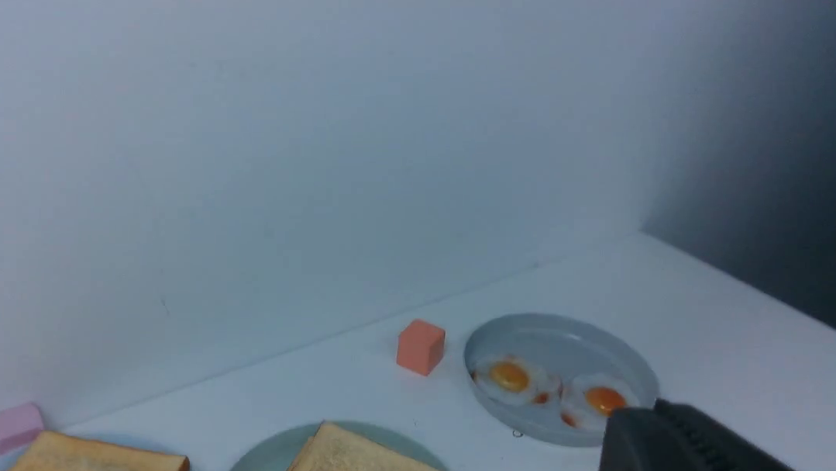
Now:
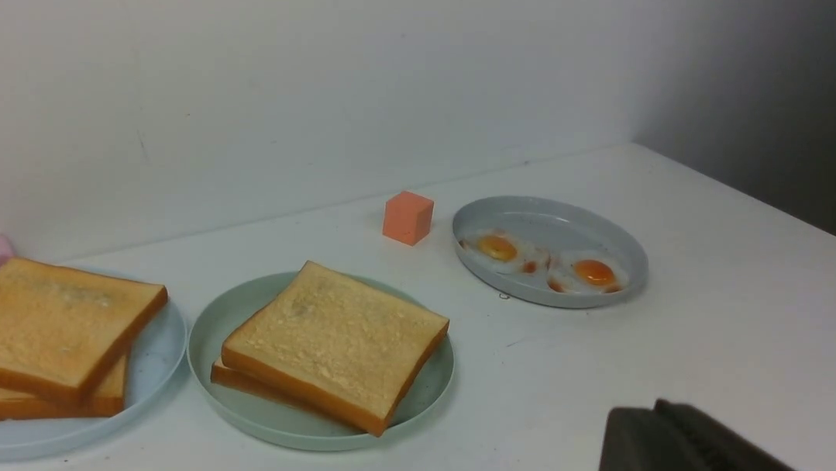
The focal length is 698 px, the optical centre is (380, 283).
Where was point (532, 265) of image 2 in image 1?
[544, 396]
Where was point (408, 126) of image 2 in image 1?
[418, 253]
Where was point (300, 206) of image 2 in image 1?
[316, 338]
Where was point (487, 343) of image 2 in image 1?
out of view
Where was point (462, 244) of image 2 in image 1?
[474, 375]
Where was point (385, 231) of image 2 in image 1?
[399, 361]
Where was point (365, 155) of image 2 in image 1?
[377, 284]
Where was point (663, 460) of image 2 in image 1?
on the gripper
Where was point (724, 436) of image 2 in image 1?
on the gripper
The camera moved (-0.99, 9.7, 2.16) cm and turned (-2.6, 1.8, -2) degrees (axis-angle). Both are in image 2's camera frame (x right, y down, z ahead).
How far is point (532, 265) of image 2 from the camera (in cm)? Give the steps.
Same point in image 1: (544, 396)
Lens distortion: small
Without the rotation = (544, 396) rotated by (2.6, -1.8, 2) degrees = (517, 368)
Disparity in y = 368 − 265 = 103 px
Pixels from centre = 368 − 283 = 85 px
Depth = (focal length × move down − pixels from centre × move ahead) / disparity = (698 × 9.7 − 85 × 2.16) / 103 = (6770.6 − 183.6) / 103 = 6587 / 103 = 64.0 cm
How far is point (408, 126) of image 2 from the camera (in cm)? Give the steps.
Same point in image 1: (418, 253)
Lens distortion: small
Without the rotation = (418, 253) rotated by (2.6, -1.8, 2) degrees = (398, 222)
Disparity in y = 222 − 126 = 96 px
Pixels from centre = 222 − 283 = -61 px
Depth = (focal length × move down − pixels from centre × move ahead) / disparity = (698 × 9.7 − (-61) × 2.16) / 96 = (6770.6 − (-131.76)) / 96 = 6902.36 / 96 = 71.9 cm
